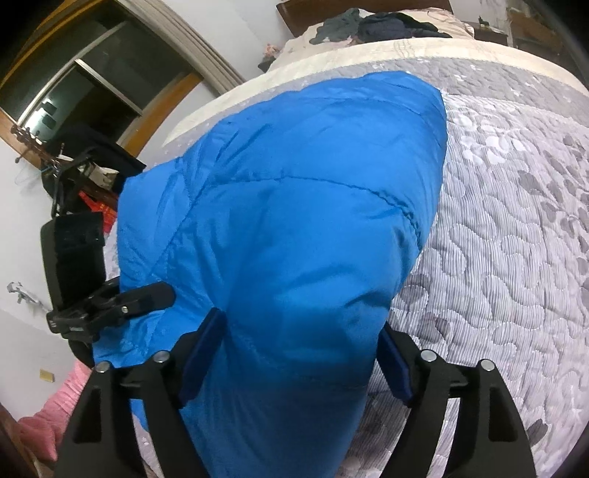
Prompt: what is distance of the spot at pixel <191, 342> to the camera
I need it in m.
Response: approx. 0.077 meters

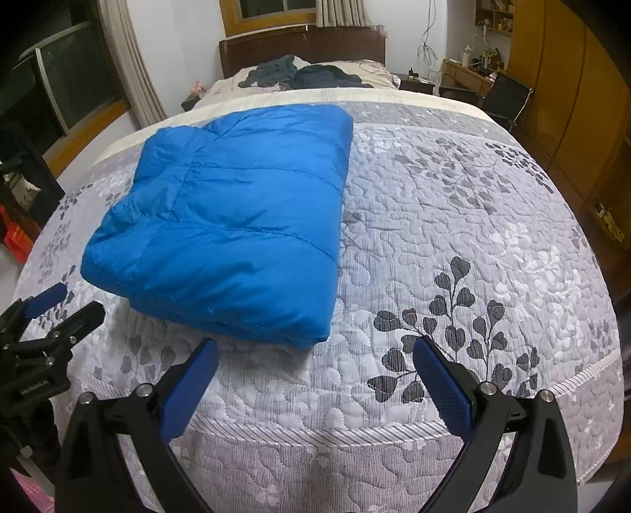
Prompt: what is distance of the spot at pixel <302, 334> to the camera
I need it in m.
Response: approx. 0.138 meters

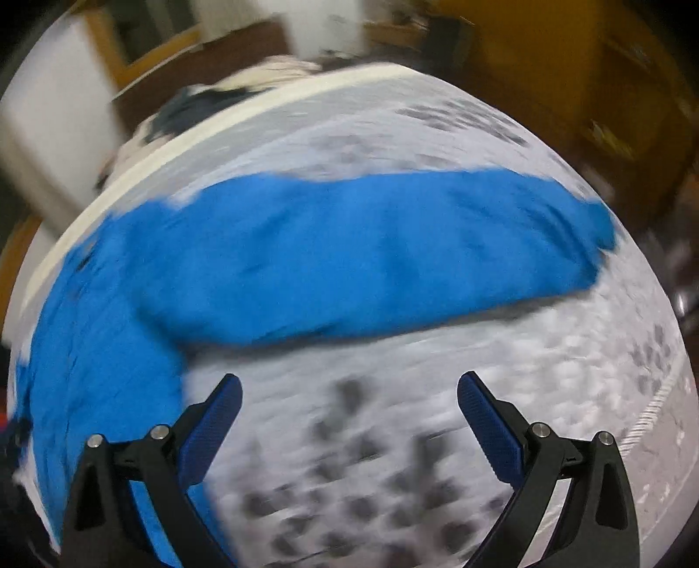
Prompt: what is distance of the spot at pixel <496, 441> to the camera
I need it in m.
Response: approx. 0.071 meters

